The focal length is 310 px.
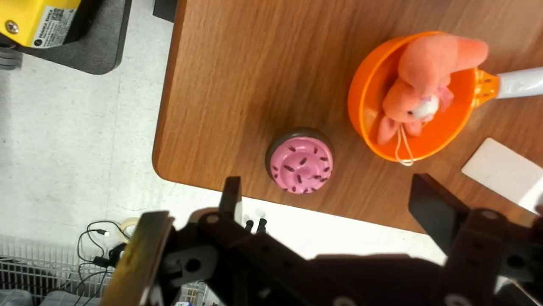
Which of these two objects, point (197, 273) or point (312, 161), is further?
point (312, 161)

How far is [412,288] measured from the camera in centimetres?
8.3

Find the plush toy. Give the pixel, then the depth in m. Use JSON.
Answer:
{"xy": [426, 72], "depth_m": 0.180}

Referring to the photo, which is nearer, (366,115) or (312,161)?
(312,161)

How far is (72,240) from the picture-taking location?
3.694 ft

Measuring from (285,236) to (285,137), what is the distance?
106.9cm

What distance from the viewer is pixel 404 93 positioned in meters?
0.20

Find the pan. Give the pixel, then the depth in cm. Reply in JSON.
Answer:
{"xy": [446, 123], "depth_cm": 22.9}

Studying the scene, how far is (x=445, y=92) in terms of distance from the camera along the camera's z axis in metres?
0.21

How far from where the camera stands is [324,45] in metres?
0.22

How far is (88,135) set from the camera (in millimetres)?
972

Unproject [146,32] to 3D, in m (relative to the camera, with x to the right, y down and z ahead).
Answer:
(-0.345, -0.334, 0.865)

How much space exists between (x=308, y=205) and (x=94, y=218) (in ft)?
3.51

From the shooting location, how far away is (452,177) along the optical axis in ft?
0.89

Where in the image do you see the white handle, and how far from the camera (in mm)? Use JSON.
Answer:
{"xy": [519, 82], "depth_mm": 209}

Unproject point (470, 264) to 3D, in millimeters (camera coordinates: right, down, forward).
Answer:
(54, 30, 83)

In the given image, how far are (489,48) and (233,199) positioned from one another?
8.80 inches

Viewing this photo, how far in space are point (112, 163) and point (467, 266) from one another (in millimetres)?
1096

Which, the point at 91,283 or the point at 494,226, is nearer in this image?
the point at 494,226

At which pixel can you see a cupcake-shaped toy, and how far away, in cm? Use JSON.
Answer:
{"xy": [300, 165], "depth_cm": 20.4}

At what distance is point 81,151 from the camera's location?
99.1 cm
